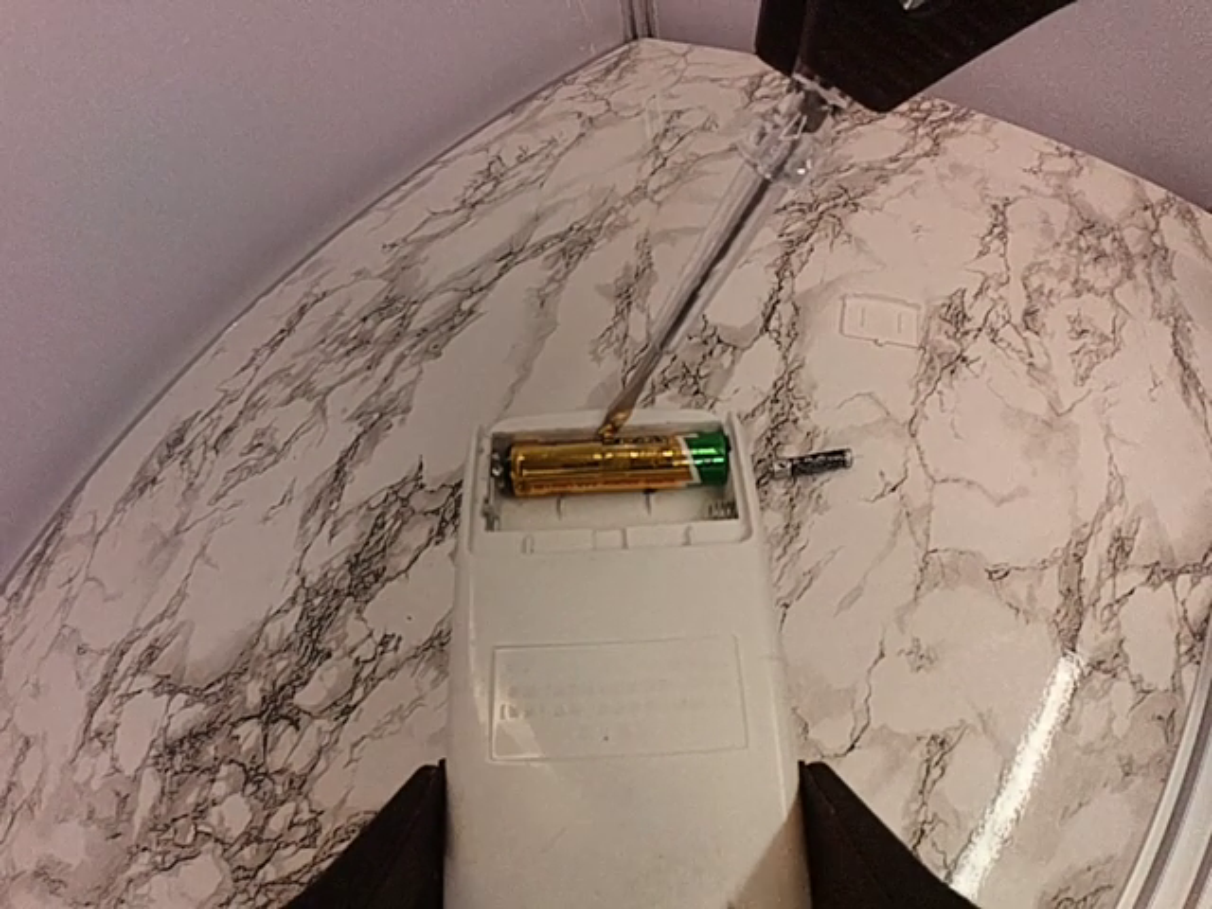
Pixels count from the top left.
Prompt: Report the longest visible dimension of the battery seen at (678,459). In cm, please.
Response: Best guess, 4.1 cm.

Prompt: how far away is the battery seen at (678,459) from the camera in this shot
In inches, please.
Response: I'd estimate 4.7 in.

